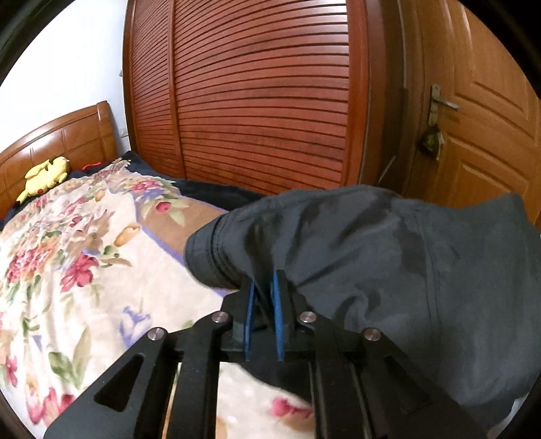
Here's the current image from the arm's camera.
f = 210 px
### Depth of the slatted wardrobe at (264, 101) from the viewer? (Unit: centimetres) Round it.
Somewhere near 42 centimetres.

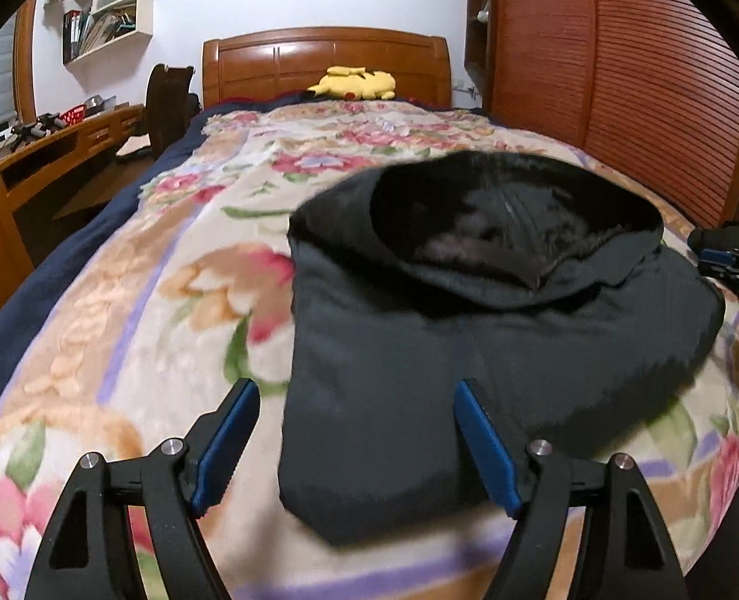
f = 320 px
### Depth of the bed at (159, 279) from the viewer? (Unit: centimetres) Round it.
Somewhere near 28 centimetres.

